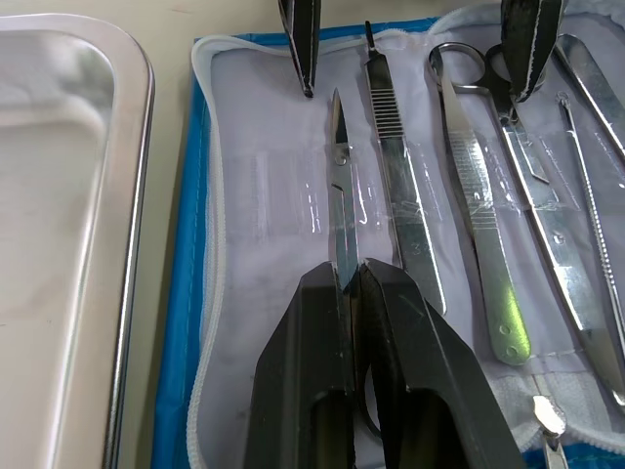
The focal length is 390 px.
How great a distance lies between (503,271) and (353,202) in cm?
4.8

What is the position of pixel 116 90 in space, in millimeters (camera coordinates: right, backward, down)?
(-64, -122, -46)

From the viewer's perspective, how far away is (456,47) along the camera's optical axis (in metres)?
0.150

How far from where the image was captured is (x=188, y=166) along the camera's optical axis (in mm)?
122

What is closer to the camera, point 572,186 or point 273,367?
point 273,367

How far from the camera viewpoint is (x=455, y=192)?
12.1 centimetres

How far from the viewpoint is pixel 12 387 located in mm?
99

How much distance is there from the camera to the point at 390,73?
14.7cm

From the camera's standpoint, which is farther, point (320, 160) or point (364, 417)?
point (320, 160)

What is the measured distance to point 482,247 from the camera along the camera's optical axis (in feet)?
0.369

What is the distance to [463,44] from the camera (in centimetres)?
14.9

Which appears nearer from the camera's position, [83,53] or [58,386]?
[58,386]

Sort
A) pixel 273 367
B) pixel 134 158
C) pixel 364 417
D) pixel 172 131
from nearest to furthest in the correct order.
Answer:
pixel 273 367 < pixel 364 417 < pixel 134 158 < pixel 172 131

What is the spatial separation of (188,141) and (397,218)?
0.073 meters

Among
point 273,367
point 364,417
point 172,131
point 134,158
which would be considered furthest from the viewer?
point 172,131

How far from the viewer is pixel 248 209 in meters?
0.120

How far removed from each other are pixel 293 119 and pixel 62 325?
0.098 metres

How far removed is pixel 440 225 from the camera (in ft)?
0.381

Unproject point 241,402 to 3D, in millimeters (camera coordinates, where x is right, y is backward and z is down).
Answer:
(-17, -90, 40)

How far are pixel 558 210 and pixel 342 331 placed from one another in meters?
0.089

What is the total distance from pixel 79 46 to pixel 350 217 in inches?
4.55

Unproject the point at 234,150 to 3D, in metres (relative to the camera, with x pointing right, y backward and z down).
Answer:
(-0.027, -0.132, -0.028)

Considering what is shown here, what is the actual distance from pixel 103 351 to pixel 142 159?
5.4cm
